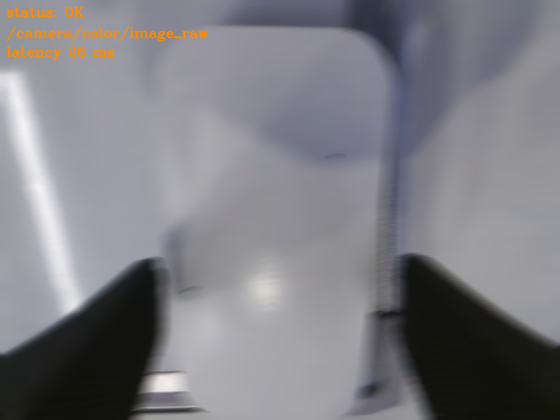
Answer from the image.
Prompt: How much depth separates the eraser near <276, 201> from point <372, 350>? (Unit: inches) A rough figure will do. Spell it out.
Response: Two inches.

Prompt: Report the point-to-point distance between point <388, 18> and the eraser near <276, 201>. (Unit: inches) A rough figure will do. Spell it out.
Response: Three inches.

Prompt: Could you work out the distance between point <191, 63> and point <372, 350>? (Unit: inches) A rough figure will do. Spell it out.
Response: Five inches.

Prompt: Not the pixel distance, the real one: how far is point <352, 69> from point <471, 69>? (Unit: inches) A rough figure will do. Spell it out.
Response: Two inches.

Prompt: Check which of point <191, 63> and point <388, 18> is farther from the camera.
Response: Point <388, 18>.

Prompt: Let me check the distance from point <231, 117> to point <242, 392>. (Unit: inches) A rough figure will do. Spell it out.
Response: Four inches.

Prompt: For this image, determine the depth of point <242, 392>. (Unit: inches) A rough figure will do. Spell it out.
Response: Six inches.

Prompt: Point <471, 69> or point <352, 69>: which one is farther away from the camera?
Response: Point <471, 69>.

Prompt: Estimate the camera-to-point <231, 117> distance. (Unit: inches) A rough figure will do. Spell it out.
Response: Four inches.

